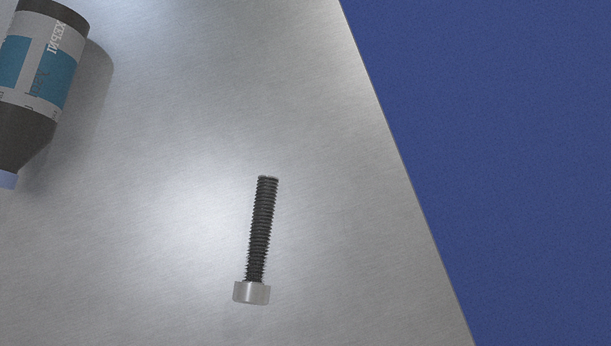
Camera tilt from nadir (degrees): 13
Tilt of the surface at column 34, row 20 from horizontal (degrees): 7
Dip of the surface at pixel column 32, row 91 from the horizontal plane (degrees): 38
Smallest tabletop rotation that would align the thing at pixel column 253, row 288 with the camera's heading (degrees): 9
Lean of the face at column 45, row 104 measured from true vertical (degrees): 26
